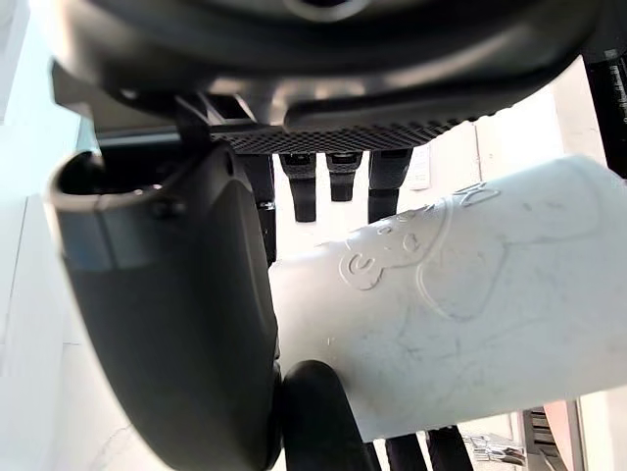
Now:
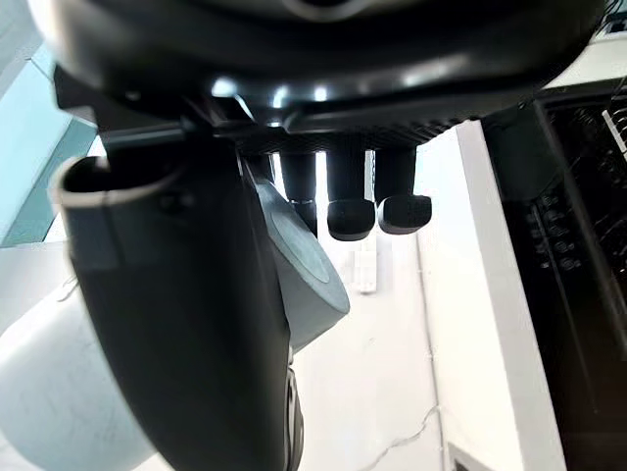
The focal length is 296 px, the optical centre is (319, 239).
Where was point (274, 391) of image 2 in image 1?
on the gripper
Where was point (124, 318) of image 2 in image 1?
on the gripper
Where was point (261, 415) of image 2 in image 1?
on the gripper
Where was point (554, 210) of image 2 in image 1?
out of view
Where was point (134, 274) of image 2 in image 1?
on the gripper
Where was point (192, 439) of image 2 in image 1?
on the gripper
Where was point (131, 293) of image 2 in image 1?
on the gripper
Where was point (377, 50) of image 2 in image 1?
on the gripper
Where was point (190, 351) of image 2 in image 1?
on the gripper
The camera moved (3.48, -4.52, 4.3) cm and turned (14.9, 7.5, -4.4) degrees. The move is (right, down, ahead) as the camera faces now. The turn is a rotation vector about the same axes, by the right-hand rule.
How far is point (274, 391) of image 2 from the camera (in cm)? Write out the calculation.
Match in image 1: it moves with the camera, so can't triangulate
Depth ≈ 7.0 cm
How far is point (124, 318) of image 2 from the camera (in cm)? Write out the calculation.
Match in image 1: it moves with the camera, so can't triangulate
Depth ≈ 5.1 cm
